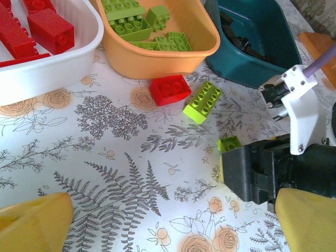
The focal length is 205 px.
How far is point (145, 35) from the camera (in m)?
0.311
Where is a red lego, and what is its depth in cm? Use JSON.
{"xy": [170, 89], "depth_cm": 27.4}
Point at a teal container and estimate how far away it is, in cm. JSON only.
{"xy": [247, 69], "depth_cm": 31.8}
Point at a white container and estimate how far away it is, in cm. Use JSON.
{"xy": [47, 79], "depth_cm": 20.3}
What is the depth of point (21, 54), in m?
0.222
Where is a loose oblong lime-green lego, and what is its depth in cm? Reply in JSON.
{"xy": [203, 102], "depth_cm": 28.6}
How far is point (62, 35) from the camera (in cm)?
24.3
